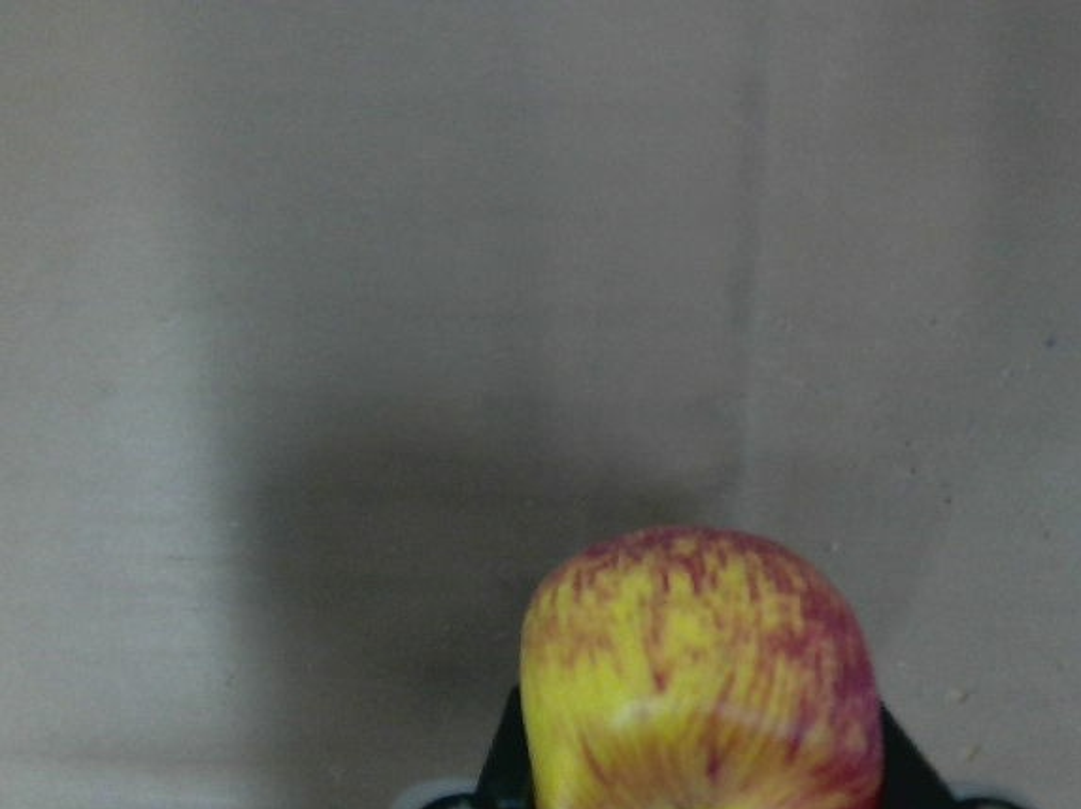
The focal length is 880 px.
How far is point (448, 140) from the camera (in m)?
0.17
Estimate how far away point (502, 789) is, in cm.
11.7
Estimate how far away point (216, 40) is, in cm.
16.5
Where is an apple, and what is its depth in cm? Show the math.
Pixel: (702, 706)
Opposite edges: (523, 715), (878, 715)
Apparent size = 878 - 523 = 355 px
Actual size ≈ 5.1 cm
Depth = focal length × actual size / apparent size = 880 × 5.1 / 355 = 12.6 cm
